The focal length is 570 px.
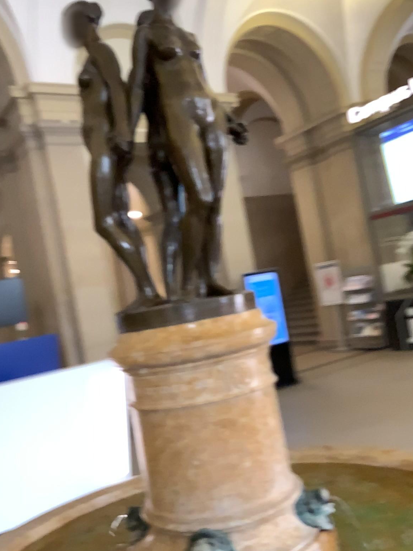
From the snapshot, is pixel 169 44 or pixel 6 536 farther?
pixel 6 536

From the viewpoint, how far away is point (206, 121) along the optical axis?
1.67 metres

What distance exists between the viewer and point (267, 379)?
5.42 ft

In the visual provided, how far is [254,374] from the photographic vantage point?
1606 millimetres

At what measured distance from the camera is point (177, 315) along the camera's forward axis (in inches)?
63.4

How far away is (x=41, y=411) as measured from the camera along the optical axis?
4754 millimetres

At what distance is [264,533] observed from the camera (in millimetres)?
1561

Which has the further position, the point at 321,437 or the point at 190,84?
the point at 321,437

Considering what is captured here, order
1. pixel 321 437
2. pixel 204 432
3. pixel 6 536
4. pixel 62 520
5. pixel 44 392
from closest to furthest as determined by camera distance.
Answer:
pixel 204 432 < pixel 6 536 < pixel 62 520 < pixel 321 437 < pixel 44 392

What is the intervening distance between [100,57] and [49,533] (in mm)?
1750

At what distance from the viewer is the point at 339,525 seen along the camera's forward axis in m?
1.93

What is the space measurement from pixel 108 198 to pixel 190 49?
492mm

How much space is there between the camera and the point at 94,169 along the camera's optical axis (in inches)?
67.4

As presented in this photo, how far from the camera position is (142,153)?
184 cm

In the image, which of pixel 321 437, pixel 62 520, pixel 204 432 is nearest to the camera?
pixel 204 432

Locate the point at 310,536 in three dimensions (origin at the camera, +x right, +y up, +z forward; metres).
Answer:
(0.29, -0.73, 1.60)

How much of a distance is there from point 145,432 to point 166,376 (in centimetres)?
20

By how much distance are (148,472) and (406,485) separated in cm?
114

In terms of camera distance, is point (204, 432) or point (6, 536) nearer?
point (204, 432)

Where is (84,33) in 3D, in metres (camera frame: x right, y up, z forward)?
(-0.38, 0.75, 1.78)

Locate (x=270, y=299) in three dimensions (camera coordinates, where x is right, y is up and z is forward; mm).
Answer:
(197, -75, 1774)

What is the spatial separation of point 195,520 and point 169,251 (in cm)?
83

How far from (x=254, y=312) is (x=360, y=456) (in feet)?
3.63
